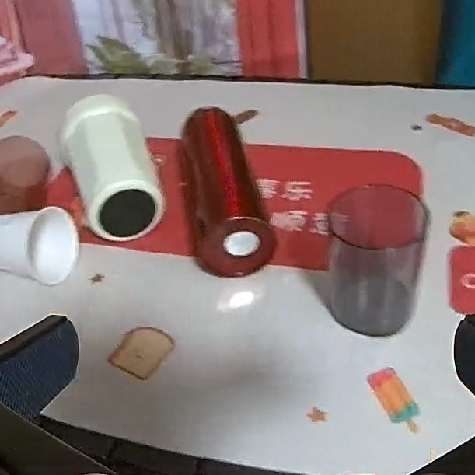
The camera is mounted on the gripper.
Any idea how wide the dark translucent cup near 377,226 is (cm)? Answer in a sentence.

From the image, the width of the dark translucent cup near 377,226 is estimated at 6.1 cm.

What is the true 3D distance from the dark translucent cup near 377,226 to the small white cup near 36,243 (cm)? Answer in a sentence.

The straight-line distance between the dark translucent cup near 377,226 and the small white cup near 36,243 is 27.2 cm.

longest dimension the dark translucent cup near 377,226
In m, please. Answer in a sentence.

From one end to the other, the dark translucent cup near 377,226 is roughly 0.108 m.

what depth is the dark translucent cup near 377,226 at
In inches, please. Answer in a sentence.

The z-distance from the camera to the dark translucent cup near 377,226 is 15.6 in.

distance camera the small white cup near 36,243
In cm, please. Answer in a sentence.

The camera sees the small white cup near 36,243 at a depth of 45.1 cm.

